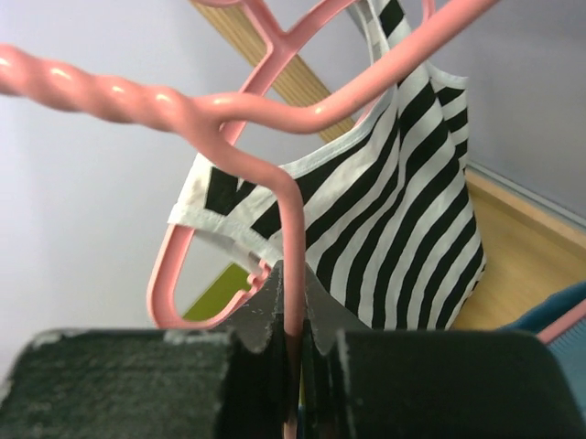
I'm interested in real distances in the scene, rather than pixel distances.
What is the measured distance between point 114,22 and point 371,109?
1.306ft

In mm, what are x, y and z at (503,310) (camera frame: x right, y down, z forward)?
(294, 124, 506)

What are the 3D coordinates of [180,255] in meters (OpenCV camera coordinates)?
(-0.078, 0.022, 0.240)

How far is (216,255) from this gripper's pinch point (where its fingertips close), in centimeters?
59.4

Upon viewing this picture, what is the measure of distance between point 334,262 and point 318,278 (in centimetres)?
21.2

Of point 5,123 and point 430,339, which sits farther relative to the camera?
point 5,123

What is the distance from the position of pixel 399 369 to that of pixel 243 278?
728 millimetres

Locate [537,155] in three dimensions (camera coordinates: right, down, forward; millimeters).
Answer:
(331, -93, 488)

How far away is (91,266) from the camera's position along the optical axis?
63.7 centimetres

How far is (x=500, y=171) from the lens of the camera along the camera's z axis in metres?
0.604

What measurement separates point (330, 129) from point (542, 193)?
13.68 inches

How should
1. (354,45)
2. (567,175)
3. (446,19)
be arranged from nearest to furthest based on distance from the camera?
(446,19)
(567,175)
(354,45)

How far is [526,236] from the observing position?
0.537 meters

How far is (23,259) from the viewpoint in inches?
23.12

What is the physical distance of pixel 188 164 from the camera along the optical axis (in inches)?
23.78

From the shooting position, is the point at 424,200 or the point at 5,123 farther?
the point at 5,123

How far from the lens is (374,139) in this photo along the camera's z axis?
0.295 metres

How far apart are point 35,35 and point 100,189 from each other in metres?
0.223

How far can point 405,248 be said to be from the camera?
39.5cm

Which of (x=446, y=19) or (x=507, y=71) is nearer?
(x=446, y=19)

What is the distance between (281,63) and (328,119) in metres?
0.205

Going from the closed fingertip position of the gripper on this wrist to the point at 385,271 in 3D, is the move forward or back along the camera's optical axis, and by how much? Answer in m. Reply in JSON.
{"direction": "forward", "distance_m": 0.231}

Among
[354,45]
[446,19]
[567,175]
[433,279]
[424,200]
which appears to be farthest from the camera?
[354,45]

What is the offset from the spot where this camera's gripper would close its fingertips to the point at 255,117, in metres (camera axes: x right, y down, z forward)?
(-0.008, -0.044, -0.065)

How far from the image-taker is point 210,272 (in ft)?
2.411

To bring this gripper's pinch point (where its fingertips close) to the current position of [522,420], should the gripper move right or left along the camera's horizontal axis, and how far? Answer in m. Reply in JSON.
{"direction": "right", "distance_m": 0.020}

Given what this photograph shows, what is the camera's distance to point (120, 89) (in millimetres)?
79
